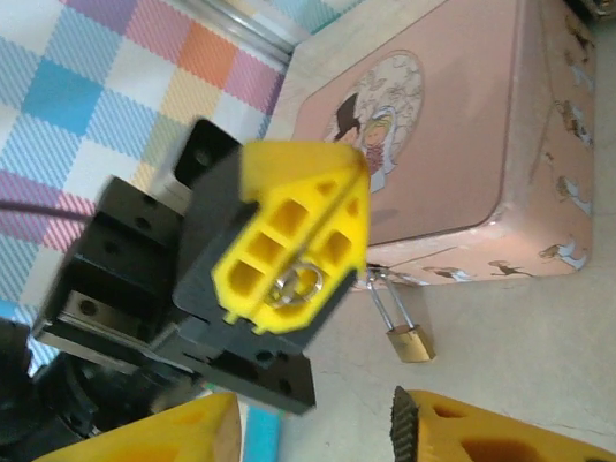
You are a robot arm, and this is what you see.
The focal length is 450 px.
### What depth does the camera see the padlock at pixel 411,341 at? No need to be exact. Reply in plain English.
It's 32 centimeters away.

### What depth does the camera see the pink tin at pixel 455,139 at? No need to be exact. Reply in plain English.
It's 26 centimeters away.

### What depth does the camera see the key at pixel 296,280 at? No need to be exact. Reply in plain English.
It's 14 centimeters away.

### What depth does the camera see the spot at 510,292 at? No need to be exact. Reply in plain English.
It's 29 centimeters away.

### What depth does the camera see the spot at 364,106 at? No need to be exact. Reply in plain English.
It's 35 centimeters away.

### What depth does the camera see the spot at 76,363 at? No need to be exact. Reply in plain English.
It's 17 centimeters away.

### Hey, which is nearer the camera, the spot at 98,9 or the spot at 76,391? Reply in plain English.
The spot at 76,391, by the look of it.

